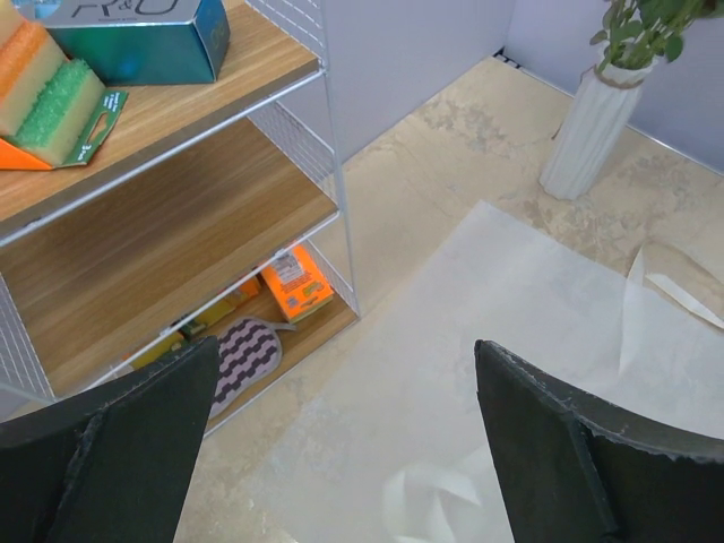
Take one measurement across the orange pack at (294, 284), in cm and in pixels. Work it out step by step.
Actual size ≈ 7.1 cm
Endpoints: (274, 297), (319, 270)
Size in the image = √((319 − 274)² + (297 − 270)²) = 52 px
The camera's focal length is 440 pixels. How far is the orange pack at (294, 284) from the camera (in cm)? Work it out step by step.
Distance = focal length × actual size ÷ size in the image = 440 × 7.1 ÷ 52 = 60.1 cm
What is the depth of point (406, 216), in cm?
73.7
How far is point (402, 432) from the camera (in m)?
0.57
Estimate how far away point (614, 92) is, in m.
0.57
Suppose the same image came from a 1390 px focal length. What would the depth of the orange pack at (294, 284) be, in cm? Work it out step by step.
Distance = focal length × actual size ÷ size in the image = 1390 × 7.1 ÷ 52 = 189.8 cm
